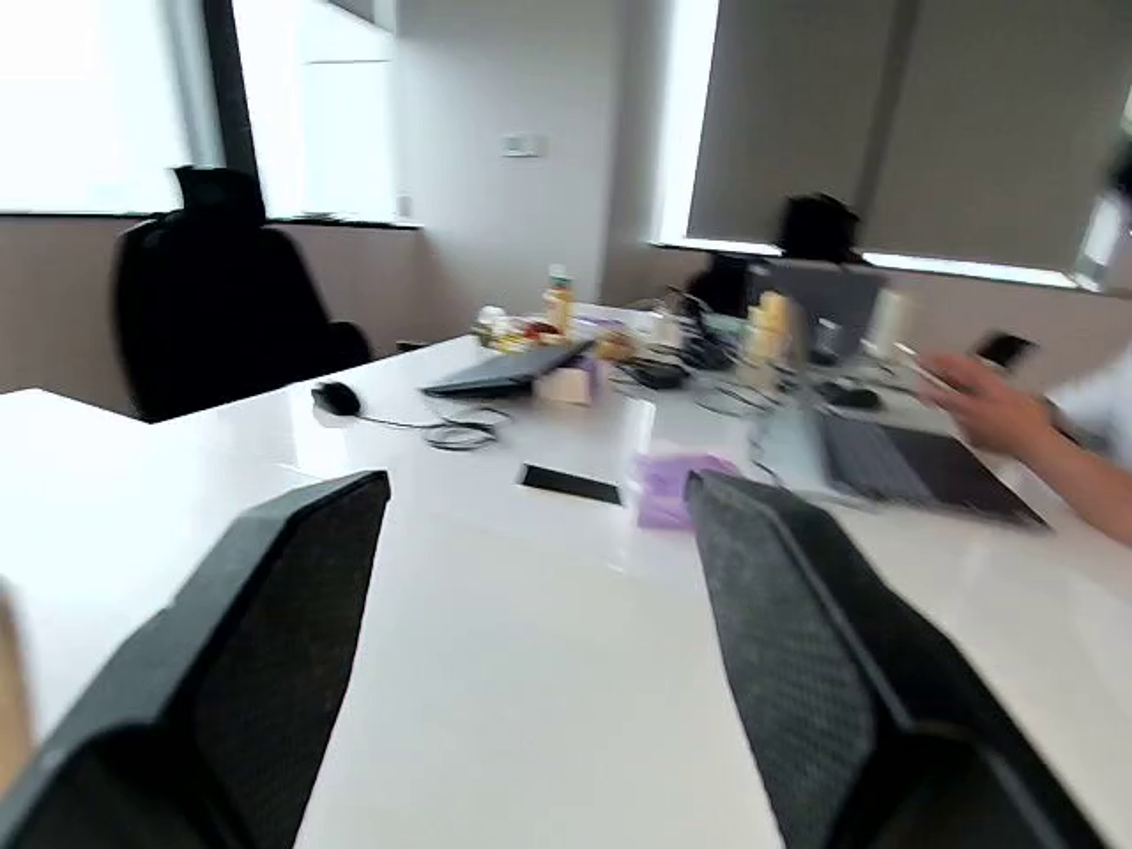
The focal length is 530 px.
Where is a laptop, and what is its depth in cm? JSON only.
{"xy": [517, 372], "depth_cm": 86.6}
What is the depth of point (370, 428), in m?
0.749
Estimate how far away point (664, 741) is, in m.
0.335
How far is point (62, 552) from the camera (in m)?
0.445
